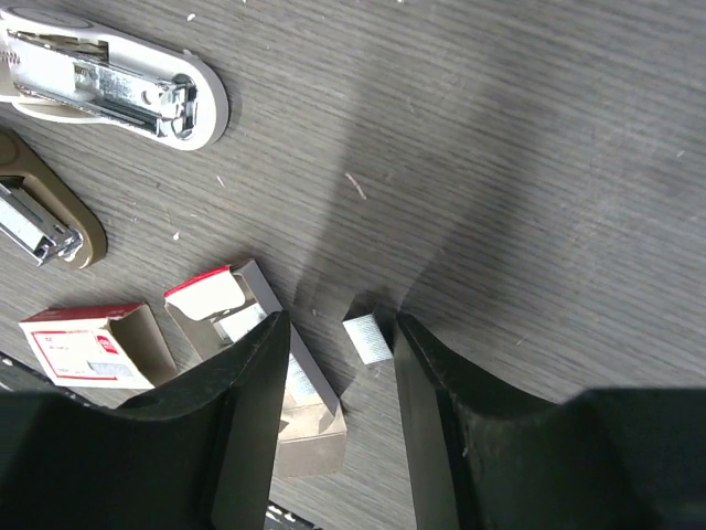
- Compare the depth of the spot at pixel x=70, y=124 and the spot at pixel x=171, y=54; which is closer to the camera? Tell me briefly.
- It looks like the spot at pixel x=171, y=54 is nearer.
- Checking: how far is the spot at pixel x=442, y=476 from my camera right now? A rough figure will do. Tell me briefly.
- Its depth is about 71 mm.
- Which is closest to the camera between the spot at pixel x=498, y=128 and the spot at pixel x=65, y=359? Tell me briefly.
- The spot at pixel x=498, y=128 is in front.
